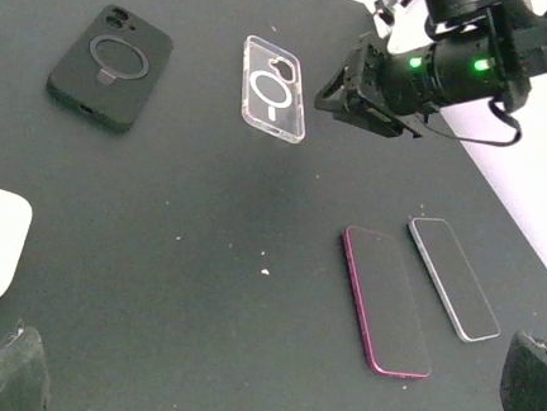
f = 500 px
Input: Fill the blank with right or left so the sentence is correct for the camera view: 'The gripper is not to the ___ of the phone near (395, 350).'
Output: right
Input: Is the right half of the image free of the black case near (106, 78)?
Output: yes
